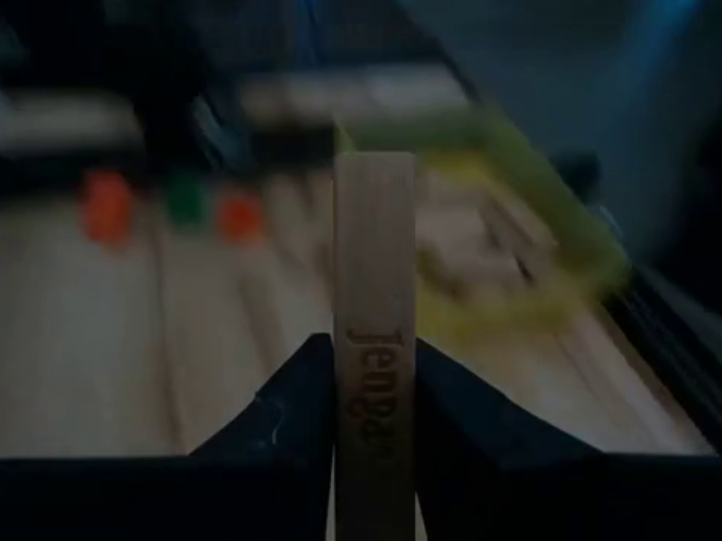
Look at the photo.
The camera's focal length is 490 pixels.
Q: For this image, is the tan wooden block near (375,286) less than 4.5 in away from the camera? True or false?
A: true
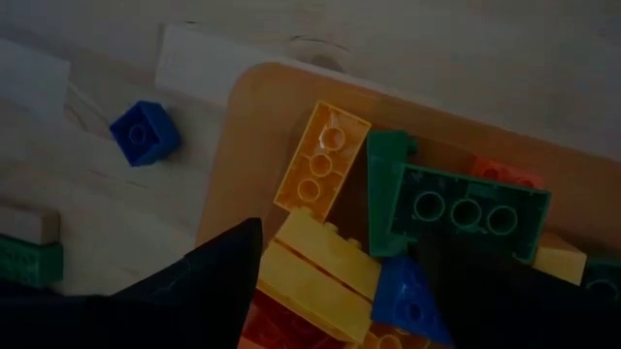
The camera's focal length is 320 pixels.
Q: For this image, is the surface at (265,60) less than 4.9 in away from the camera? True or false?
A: false
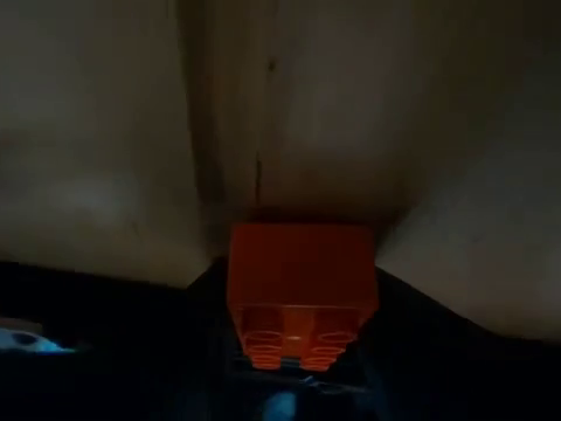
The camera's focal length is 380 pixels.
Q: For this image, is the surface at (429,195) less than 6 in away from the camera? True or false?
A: true
